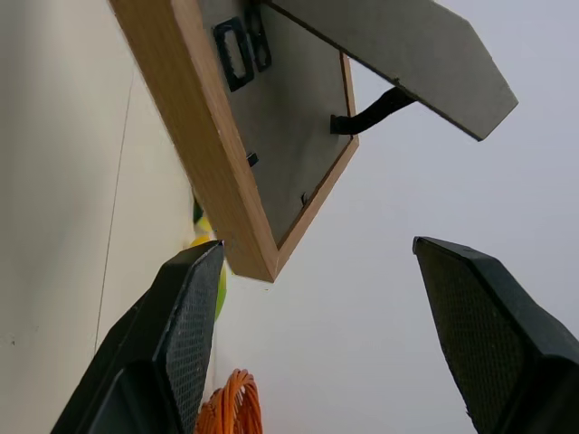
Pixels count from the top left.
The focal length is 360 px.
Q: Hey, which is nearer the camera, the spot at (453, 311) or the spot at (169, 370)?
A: The spot at (169, 370).
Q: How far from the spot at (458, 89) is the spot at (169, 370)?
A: 14.1 cm.
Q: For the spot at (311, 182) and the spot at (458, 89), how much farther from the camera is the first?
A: 4.8 cm.
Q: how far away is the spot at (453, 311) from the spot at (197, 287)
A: 5.9 cm.
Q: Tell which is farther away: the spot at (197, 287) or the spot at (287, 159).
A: The spot at (287, 159).
